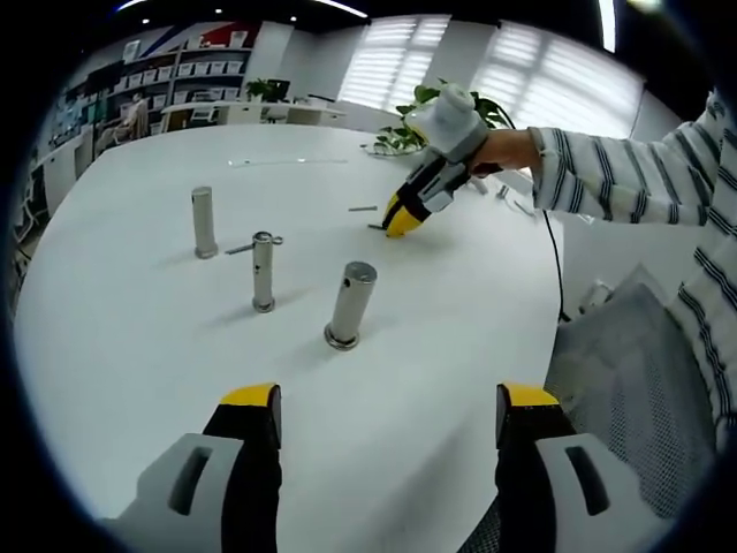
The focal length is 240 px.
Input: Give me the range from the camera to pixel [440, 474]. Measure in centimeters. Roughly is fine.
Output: It's 12cm away.
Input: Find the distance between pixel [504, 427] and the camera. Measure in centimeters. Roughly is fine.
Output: That's 8cm.
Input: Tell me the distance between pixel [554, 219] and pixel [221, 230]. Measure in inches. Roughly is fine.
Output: My estimate is 72in.
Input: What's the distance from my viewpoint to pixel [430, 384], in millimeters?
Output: I'd estimate 172mm.
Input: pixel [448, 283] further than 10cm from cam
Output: Yes
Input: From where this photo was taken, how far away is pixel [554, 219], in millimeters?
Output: Somewhere near 1364mm.
